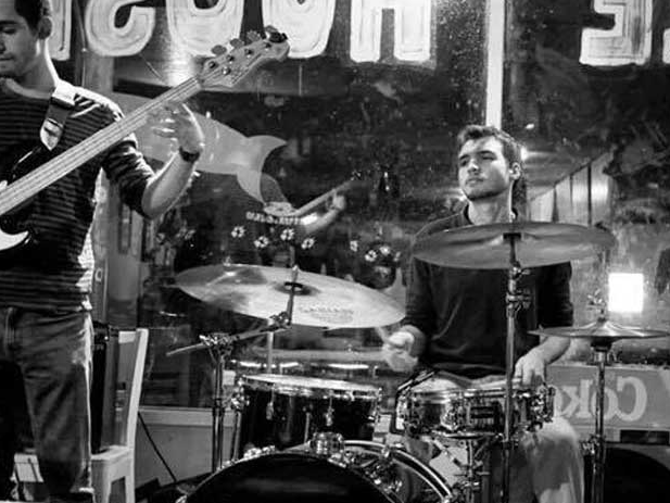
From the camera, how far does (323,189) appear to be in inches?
206

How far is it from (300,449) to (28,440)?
185 cm

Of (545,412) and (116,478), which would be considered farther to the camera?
(116,478)

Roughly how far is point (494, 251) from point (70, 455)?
159cm

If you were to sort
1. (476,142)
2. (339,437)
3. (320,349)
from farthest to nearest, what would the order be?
(320,349) > (476,142) > (339,437)

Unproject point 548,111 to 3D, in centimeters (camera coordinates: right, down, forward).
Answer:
(104, -68, 506)

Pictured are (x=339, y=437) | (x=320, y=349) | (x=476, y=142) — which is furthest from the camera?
(x=320, y=349)

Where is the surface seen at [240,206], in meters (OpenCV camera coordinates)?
(-0.46, -0.22, 5.31)

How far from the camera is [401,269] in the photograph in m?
5.15

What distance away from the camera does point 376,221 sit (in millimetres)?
5189

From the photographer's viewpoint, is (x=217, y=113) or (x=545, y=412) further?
(x=217, y=113)

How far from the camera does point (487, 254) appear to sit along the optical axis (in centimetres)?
379

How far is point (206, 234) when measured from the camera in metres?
5.32

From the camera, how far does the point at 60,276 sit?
11.5ft

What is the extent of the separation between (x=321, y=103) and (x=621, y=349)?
1.90 metres

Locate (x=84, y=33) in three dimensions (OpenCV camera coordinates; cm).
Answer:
(-125, -109, 550)

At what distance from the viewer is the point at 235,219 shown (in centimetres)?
531

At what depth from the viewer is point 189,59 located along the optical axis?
5.45 m

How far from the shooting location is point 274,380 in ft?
11.9

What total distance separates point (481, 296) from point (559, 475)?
862 millimetres

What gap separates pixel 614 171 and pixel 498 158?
95cm

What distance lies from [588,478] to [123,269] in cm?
253

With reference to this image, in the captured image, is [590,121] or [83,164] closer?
[83,164]
